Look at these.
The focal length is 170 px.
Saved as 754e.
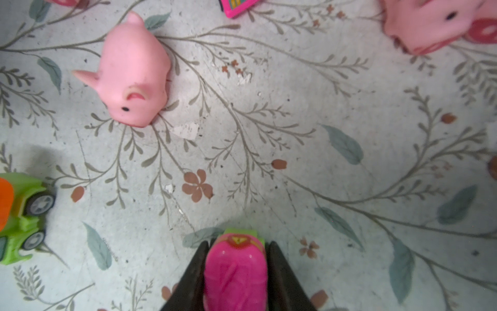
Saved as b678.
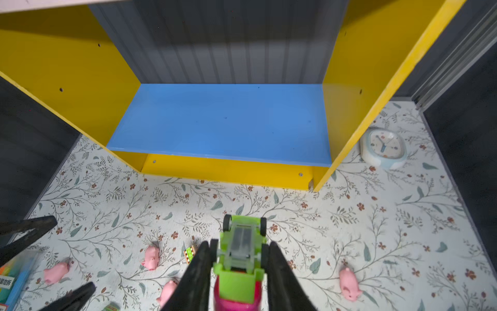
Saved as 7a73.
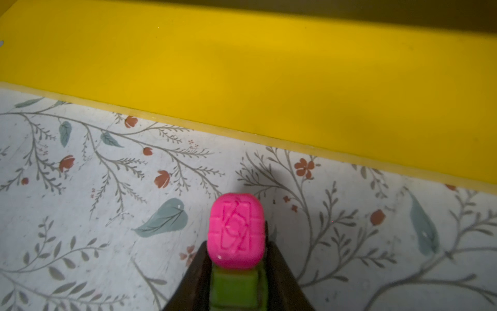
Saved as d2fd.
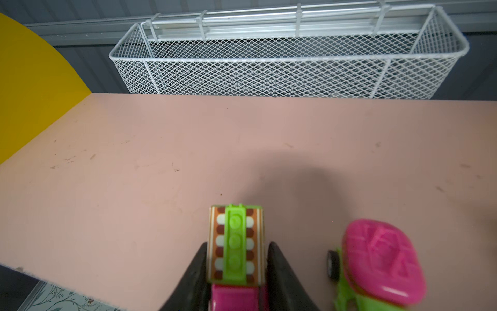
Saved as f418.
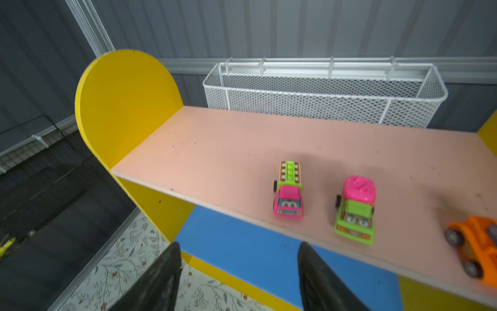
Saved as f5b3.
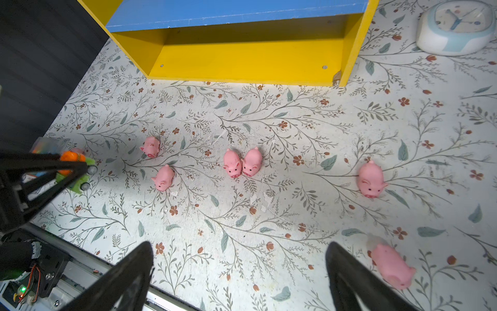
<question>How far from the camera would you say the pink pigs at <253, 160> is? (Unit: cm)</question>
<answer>30.8 cm.</answer>
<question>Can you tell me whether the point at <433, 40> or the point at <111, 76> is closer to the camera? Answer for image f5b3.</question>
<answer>The point at <433, 40>.</answer>
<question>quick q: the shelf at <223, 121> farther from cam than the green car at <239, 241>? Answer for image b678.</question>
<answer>Yes.</answer>
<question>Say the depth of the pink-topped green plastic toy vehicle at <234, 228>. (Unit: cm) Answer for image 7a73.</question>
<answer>7.4 cm.</answer>
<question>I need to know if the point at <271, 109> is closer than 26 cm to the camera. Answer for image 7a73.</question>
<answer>Yes.</answer>
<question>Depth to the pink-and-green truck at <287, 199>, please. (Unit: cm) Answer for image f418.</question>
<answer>16.9 cm.</answer>
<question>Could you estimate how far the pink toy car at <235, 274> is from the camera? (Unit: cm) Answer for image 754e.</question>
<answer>6.9 cm.</answer>
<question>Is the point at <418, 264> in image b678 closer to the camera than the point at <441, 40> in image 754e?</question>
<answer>No.</answer>
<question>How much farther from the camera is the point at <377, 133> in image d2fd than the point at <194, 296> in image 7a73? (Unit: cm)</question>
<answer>9.5 cm.</answer>
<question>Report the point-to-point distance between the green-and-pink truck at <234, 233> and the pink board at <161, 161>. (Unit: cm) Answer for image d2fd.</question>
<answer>11.7 cm.</answer>
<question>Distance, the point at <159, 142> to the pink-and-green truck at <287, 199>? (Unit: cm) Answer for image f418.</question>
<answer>25.0 cm.</answer>
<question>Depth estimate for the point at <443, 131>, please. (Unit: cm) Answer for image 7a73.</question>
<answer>10.6 cm.</answer>
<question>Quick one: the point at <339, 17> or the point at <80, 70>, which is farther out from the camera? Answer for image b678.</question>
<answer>The point at <339, 17>.</answer>
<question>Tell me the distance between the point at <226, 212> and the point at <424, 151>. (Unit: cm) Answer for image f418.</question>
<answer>25.9 cm.</answer>
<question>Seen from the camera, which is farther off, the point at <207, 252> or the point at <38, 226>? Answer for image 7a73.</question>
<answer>The point at <38, 226>.</answer>
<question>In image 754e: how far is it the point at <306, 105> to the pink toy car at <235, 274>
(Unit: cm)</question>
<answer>8.3 cm.</answer>
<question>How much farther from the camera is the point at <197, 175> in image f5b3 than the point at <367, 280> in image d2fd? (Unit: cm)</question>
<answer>28.4 cm.</answer>
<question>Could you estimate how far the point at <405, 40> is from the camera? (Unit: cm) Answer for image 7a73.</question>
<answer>13.0 cm.</answer>
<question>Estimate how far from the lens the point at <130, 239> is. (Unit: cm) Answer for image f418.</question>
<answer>62.4 cm.</answer>
